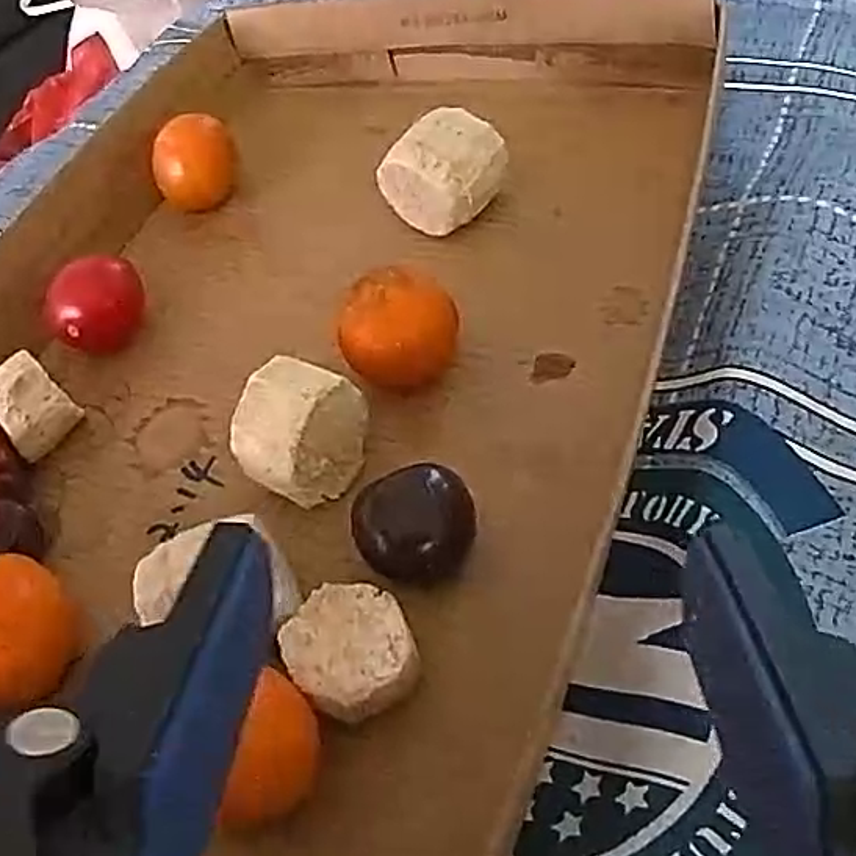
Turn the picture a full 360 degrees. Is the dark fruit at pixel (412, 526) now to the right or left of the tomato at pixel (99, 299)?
Right.
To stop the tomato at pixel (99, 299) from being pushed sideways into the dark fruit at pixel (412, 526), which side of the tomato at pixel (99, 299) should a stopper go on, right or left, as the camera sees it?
Right.
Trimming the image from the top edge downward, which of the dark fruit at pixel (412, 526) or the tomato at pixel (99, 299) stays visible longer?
The dark fruit.
